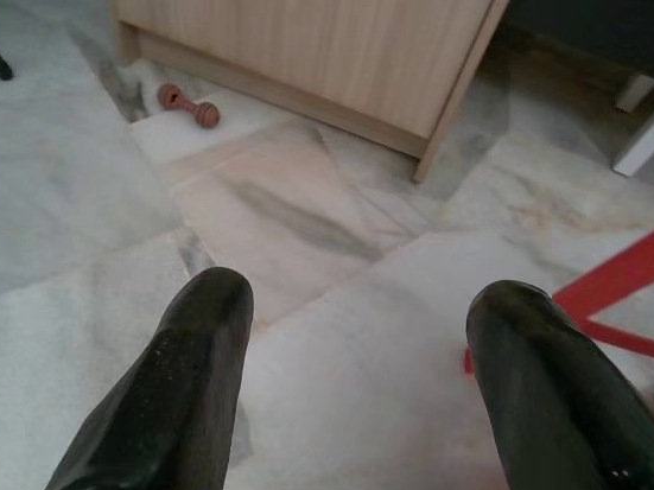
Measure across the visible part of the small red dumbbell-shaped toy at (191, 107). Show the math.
True span ≈ 11.4 cm
Edges: (158, 91), (218, 121)
Apparent span = √((218 − 158)² + (121 − 91)²) = 67 px
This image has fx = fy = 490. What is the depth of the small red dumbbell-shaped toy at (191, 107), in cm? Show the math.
Distance from the camera = focal length × true span ÷ apparent span = 490 × 11.4 ÷ 67 = 83.4 cm
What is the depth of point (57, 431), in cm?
51.4
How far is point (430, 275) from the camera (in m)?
0.719
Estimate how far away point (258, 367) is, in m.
0.589
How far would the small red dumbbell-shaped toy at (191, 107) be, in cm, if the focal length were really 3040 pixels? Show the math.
Distance from the camera = focal length × true span ÷ apparent span = 3040 × 11.4 ÷ 67 = 517.3 cm
